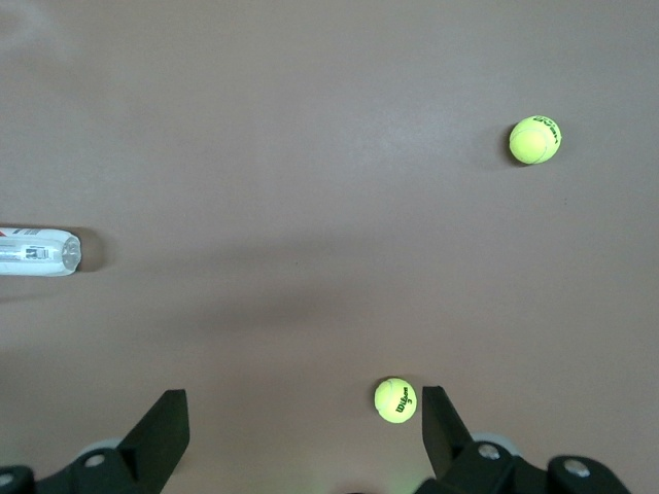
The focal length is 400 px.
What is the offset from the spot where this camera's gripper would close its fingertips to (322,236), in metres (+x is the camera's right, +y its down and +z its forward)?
(-0.004, -0.080, 0.477)

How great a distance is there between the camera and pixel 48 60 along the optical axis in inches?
23.94

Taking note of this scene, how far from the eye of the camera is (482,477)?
9.5 centimetres

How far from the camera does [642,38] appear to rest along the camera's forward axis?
56.9 cm

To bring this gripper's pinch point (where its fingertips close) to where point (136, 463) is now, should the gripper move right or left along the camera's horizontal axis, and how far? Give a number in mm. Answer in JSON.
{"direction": "left", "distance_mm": 46}

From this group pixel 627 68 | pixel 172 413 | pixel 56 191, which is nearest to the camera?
pixel 172 413

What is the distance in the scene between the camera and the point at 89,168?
637 millimetres

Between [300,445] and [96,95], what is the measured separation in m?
0.675

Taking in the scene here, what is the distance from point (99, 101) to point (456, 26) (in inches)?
21.84

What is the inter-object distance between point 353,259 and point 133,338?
406mm

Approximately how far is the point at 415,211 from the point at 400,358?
9.81 inches

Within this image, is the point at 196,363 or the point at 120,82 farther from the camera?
the point at 196,363

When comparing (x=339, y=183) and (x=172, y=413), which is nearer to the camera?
(x=172, y=413)

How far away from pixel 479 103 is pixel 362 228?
25.7 centimetres

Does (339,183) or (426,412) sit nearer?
(426,412)

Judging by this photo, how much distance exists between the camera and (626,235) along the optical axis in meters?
0.619

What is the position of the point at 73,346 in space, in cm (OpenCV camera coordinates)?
(-45.5, 17.2, 69.4)

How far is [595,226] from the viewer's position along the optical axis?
0.619 m

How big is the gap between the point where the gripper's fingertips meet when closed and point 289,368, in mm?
545

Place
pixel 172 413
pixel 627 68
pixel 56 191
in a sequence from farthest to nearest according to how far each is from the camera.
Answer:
pixel 56 191 → pixel 627 68 → pixel 172 413

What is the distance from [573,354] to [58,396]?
0.903m

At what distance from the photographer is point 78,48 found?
23.75 inches

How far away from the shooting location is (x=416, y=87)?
1.950 ft

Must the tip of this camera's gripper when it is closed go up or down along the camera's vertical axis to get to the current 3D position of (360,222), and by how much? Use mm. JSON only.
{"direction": "up", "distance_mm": 101}

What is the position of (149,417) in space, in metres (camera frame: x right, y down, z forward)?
(-0.066, 0.061, 0.142)

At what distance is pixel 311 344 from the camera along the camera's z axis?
67.5 cm

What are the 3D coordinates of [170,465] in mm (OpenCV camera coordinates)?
(-55, 75, 135)
